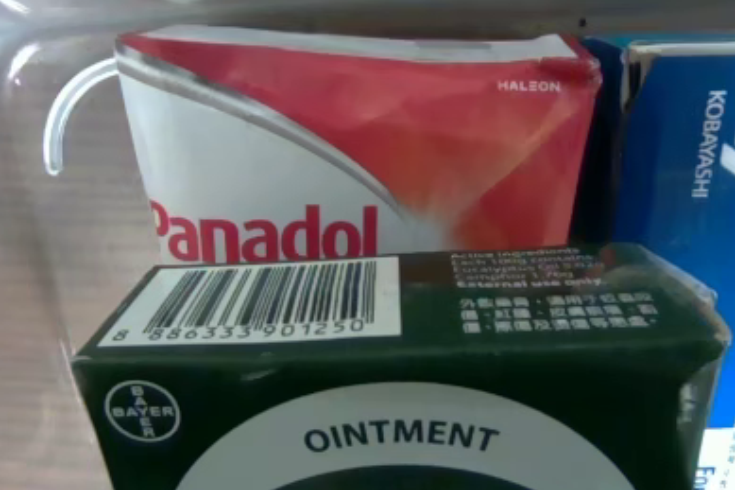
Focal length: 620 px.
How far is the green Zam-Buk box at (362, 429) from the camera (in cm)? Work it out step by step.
Physical size ~ 6.0 cm
Endpoints: (97, 429), (701, 429)
Apparent size = 701 - 97 = 604 px
Depth = focal length * physical size / apparent size = 620 * 6.0 / 604 = 6.2 cm
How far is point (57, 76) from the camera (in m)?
0.12
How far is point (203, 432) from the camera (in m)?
0.06
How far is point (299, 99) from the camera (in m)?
0.09
